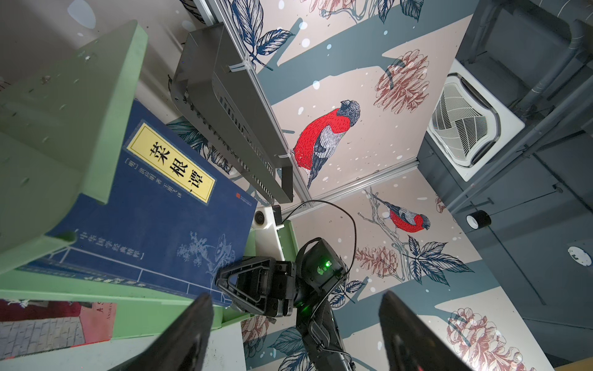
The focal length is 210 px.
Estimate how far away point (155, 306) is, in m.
0.363
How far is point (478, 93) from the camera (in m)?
1.831
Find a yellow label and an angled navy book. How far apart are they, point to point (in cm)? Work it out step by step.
Yellow label: pixel (149, 146), depth ≈ 20.3 cm
Angled navy book: pixel (170, 228), depth ≈ 20.5 cm
Gap across the image ≈ 7.8 cm
Depth gap = 20.5 − 20.3 = 0.2 cm
Straight-line distance = √(gap across the image² + depth gap²) = √(7.8² + 0.2²) = 7.8 cm
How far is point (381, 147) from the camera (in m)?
0.825
